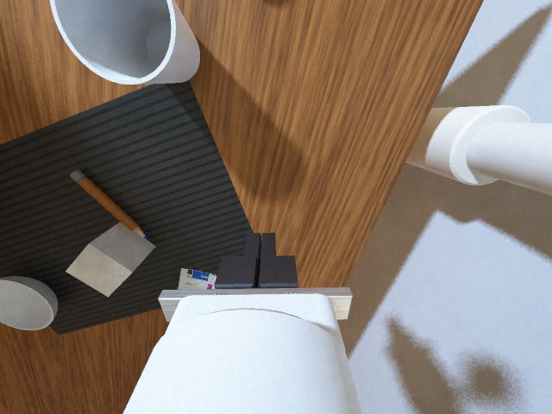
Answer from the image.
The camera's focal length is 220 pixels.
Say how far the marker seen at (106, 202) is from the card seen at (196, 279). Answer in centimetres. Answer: 16.4 cm
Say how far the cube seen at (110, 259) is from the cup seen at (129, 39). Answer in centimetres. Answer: 23.2 cm
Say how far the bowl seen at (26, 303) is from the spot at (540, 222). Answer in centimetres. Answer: 74.7 cm
